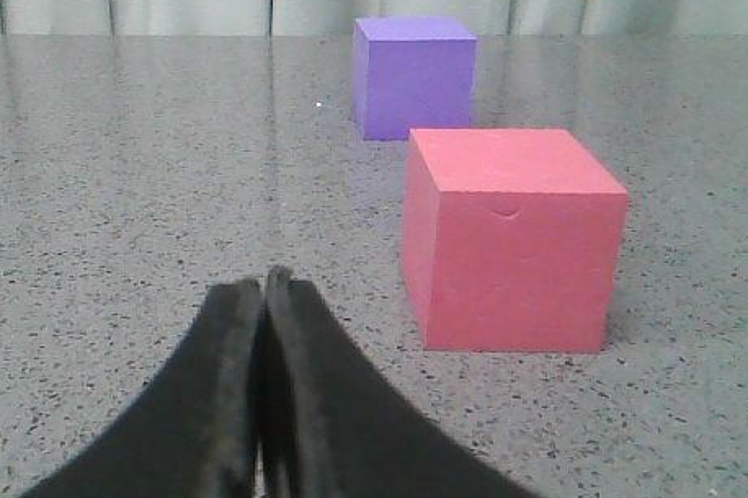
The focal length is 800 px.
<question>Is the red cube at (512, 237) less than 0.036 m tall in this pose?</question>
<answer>nope</answer>
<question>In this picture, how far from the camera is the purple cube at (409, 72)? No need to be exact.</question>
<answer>0.45 m</answer>
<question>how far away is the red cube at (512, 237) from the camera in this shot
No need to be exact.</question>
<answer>0.26 m</answer>
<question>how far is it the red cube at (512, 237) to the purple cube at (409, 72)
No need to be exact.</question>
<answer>0.21 m</answer>
